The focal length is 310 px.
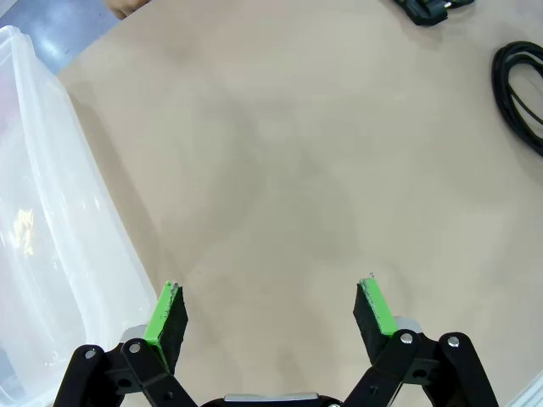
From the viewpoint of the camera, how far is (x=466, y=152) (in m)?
0.234

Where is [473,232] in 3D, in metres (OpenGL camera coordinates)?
(0.176, -0.021, -0.226)

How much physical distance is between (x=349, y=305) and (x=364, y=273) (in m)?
0.028

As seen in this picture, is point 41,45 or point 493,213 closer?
point 493,213

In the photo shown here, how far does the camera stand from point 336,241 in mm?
238

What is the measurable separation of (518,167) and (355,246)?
0.186 metres

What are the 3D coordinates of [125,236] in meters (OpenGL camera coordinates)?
(-0.128, -0.024, -0.250)

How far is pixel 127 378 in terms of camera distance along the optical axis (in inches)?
3.41

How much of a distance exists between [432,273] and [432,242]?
0.083ft

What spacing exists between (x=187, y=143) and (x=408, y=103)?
0.656ft

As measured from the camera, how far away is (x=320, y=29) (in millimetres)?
262

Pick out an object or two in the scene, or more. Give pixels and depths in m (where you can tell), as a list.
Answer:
- coil (522,93): 0.232 m
- clear plastic bin (51,237)

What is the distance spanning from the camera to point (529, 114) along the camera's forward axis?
0.210 m

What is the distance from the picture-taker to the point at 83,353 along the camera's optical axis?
83 mm

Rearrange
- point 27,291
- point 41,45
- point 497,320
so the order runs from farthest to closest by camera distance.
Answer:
point 41,45
point 27,291
point 497,320

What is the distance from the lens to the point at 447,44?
0.247 meters

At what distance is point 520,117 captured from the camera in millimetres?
217

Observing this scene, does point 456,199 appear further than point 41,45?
No
